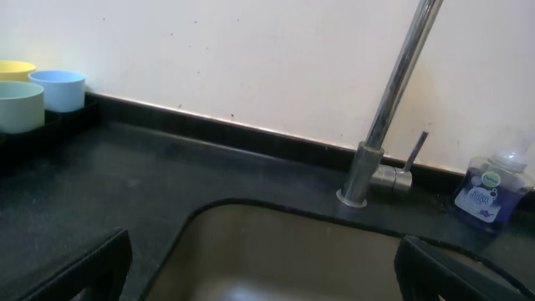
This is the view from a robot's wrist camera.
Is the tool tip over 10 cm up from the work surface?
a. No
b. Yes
b
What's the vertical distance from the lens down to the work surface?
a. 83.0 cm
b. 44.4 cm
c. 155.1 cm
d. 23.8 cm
d
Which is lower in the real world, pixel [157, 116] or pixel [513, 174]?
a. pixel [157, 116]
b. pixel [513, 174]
a
